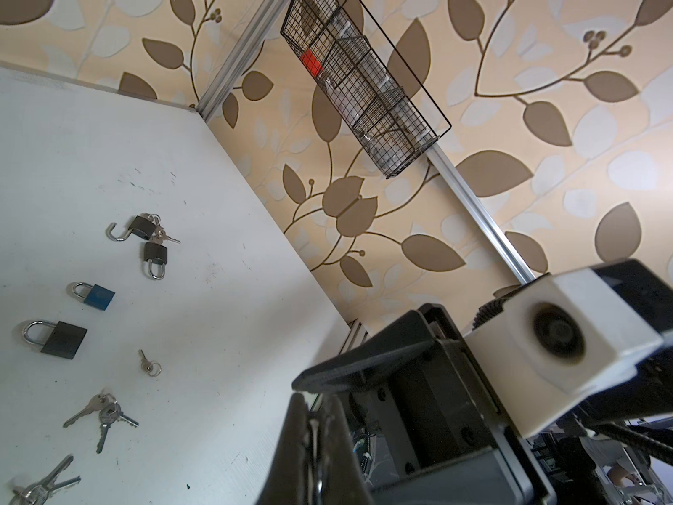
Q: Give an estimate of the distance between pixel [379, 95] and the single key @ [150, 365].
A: 0.593 m
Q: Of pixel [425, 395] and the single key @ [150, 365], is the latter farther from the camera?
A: yes
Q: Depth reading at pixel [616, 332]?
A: 0.099 m
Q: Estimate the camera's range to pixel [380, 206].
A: 0.738 m
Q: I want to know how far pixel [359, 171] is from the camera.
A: 0.734 m
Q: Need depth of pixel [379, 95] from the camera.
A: 0.584 m
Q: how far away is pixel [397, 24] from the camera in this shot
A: 0.631 m
